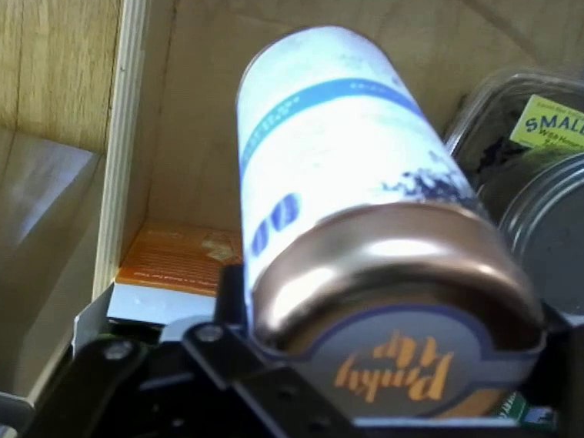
Quick one: depth of the yellow label located at (575,125)? Measure in mm.
308 mm

Is the spot at pixel (233,377) nearer the camera than the drawer floor located at (198,106), or is it the reverse?
the spot at pixel (233,377)

Taking 70 mm as the threshold, is the spot at pixel (552,317) beyond it from the camera? Reply YES or NO.
YES

Distance of the spot at pixel (233,377) relative to the drawer floor located at (198,106)? Measure in mm.
273 mm

which one is more distant the spot at pixel (563,78) or the can located at (335,138)
the spot at pixel (563,78)

If you measured straight from the can located at (335,138) to the yellow label located at (575,125) with a ruler, what would you get? Measure in mm.
210 mm

Which is closest to the camera between the spot at pixel (45,386) and the spot at pixel (332,240)?
the spot at pixel (332,240)

Work out which of the spot at pixel (539,6) and the spot at pixel (59,190) is closer to the camera.
the spot at pixel (539,6)

